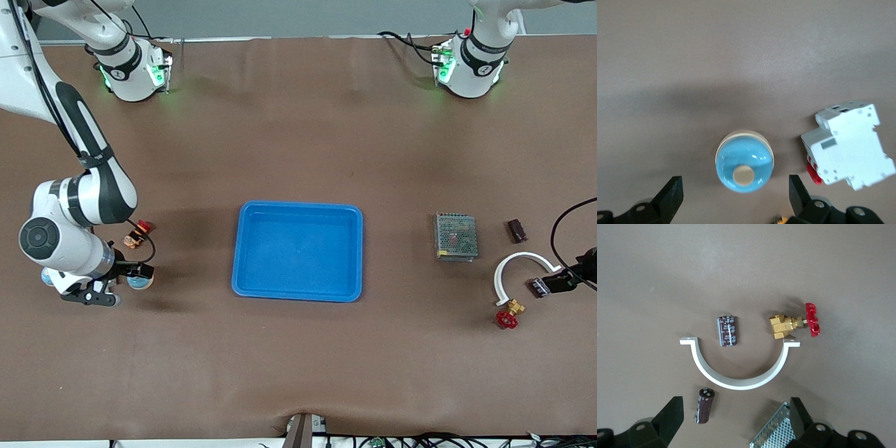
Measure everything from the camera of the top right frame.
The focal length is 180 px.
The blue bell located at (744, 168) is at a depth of 16.7cm.
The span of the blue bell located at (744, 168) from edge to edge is 5.7cm.
